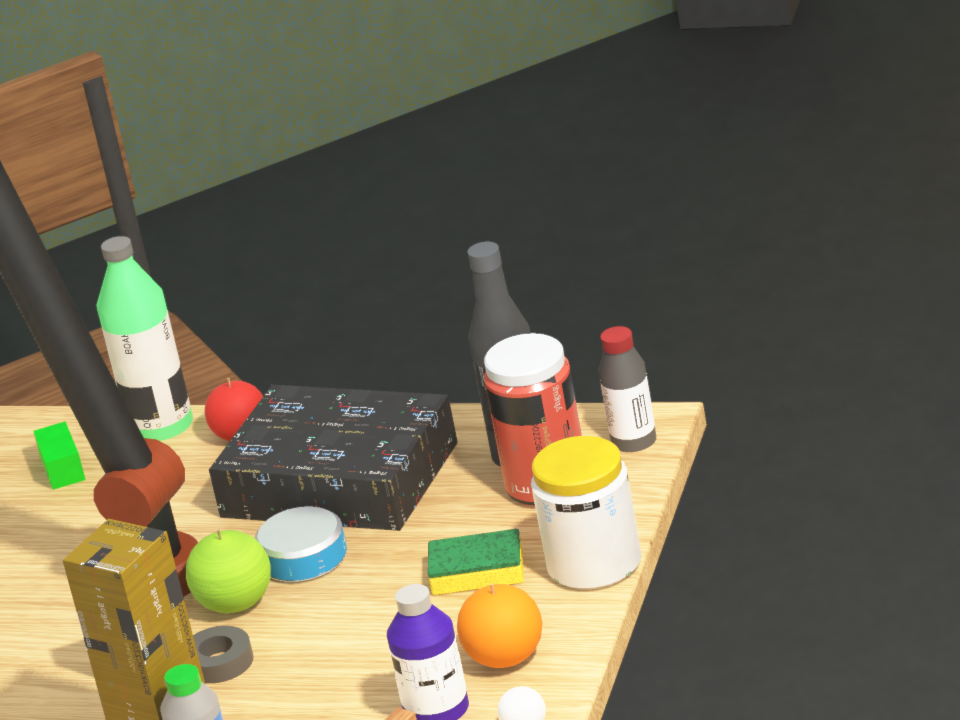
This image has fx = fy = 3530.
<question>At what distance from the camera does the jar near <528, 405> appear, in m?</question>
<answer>3.32 metres</answer>
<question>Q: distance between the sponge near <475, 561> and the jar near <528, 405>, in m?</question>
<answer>0.16 metres</answer>
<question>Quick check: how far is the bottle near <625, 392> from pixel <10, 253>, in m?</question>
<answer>0.62 metres</answer>
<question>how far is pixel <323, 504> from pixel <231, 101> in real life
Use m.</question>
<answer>2.75 metres</answer>
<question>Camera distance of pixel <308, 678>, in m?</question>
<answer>3.21 metres</answer>
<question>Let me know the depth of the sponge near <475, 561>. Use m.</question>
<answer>3.28 metres</answer>
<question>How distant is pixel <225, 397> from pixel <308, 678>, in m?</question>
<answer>0.44 metres</answer>
